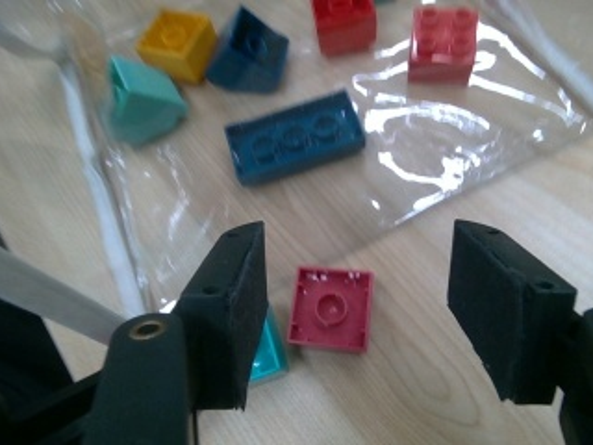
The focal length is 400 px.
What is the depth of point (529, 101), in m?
0.20
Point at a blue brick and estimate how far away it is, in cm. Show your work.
Location: (280, 143)
Endpoints: (231, 158), (359, 119)
Size in the image = sqrt((359 - 231)^2 + (158 - 119)^2) = 134 px
True size: about 6.4 cm
Distance from the camera = focal length * true size / size in the image = 400 * 6.4 / 134 = 19.1 cm
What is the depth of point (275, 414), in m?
0.16
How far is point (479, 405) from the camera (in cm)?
15.2
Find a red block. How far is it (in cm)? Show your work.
Location: (332, 293)
Endpoints: (327, 347), (333, 270)
Size in the image = sqrt((333 - 327)^2 + (347 - 270)^2) = 77 px
True size: about 3.1 cm
Distance from the camera = focal length * true size / size in the image = 400 * 3.1 / 77 = 16.1 cm
